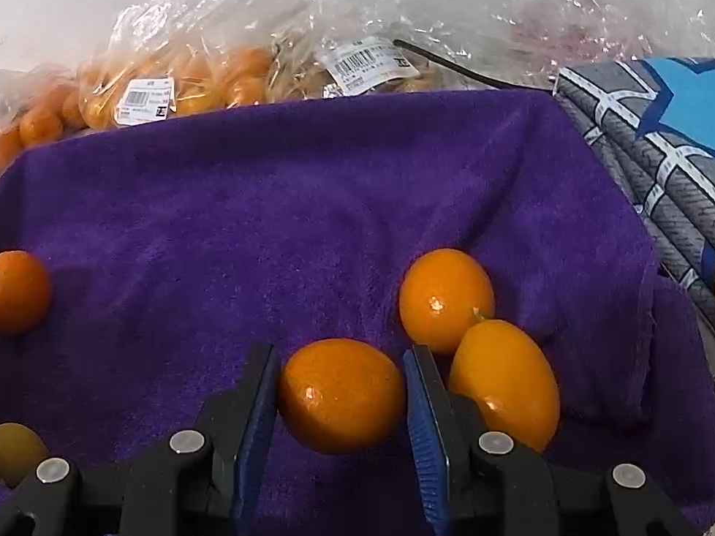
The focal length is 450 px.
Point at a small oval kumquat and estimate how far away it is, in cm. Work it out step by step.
Location: (341, 397)
Edges: (279, 399), (404, 392)
Apparent size = sqrt((404 - 279)**2 + (399 - 392)**2) = 125 px
Actual size ~ 3.0 cm
Distance from the camera = focal length * actual size / apparent size = 450 * 3.0 / 125 = 10.8 cm
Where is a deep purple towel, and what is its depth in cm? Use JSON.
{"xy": [303, 199], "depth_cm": 21.4}
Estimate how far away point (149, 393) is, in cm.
15.0
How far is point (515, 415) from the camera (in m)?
0.101
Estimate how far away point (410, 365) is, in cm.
11.1
